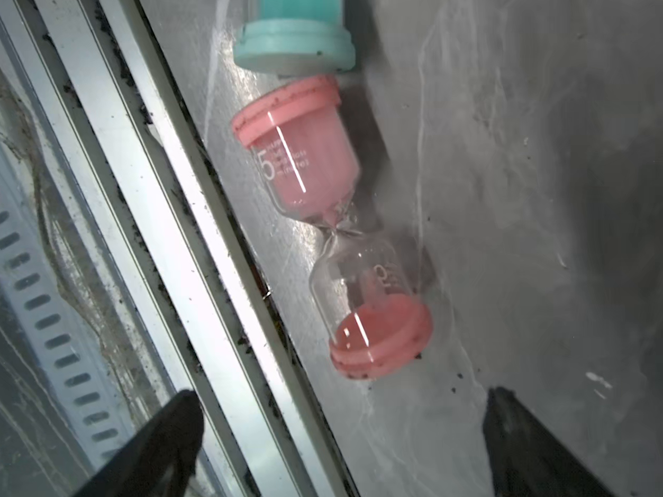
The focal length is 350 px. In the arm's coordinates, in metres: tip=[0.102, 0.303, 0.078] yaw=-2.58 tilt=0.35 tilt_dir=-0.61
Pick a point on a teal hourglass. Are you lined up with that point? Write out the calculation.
Teal hourglass: pixel (296, 18)
Where the gripper would land: (345, 347)
Gap right in the picture ≈ -0.016 m
Gap up in the picture ≈ 0.102 m
Picture right, in the arm's axes = (cos(yaw), sin(yaw)) = (cos(-2.58), sin(-2.58)) = (-0.846, -0.533)
Picture up, in the arm's axes = (-sin(yaw), cos(yaw)) = (0.533, -0.846)
Move = gap right · picture right + gap up · picture up = -0.016 · (-0.846, -0.533) + 0.102 · (0.533, -0.846) = (0.068, -0.078) m
New position = tip + move = (0.102, 0.303) + (0.068, -0.078) = (0.170, 0.225) m
Distance to move = √(0.068² + (-0.078)²) = 0.103 m
Lined up (within 0.02 m)? 0.103 ≥ 0.02, so no
